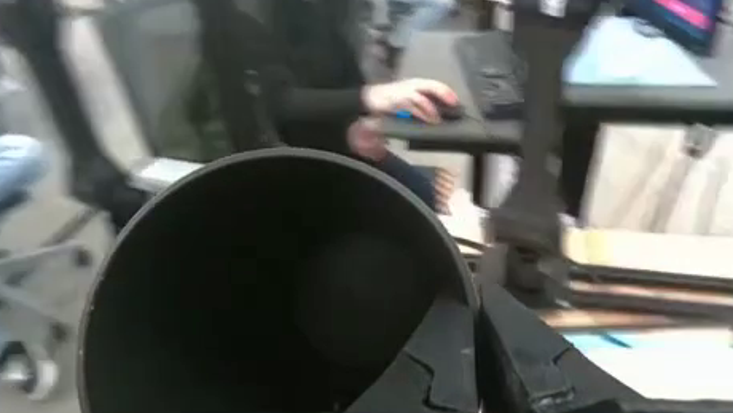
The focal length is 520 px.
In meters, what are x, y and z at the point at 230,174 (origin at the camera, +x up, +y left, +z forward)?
(0.006, 0.027, 0.106)

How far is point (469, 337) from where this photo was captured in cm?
8.0

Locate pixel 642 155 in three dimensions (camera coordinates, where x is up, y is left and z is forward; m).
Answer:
(0.238, -1.292, 2.311)

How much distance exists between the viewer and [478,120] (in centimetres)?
100.7

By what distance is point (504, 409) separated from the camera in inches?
2.88

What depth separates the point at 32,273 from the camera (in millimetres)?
2151

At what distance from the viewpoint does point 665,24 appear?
793mm

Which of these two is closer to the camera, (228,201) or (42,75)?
(228,201)

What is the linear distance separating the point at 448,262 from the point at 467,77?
1.091 metres

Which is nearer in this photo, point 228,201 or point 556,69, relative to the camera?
point 228,201

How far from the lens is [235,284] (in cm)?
13.1

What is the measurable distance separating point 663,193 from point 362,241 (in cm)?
226.7

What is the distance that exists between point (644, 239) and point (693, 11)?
1.128ft

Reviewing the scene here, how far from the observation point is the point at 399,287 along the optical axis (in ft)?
0.486

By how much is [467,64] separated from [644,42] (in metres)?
0.378

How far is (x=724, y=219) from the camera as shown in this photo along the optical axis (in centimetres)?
208.6

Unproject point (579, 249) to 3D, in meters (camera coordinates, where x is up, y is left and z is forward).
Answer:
(-0.067, -0.329, 0.772)

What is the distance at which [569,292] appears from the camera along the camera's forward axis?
0.685 meters

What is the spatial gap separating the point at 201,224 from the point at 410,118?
94.0 centimetres

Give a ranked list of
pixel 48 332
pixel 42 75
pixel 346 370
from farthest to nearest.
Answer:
pixel 48 332, pixel 42 75, pixel 346 370

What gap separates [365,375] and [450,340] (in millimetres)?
87

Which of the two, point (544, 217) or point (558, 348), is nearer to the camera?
point (558, 348)

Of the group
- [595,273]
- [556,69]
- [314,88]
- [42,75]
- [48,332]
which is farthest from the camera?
[48,332]
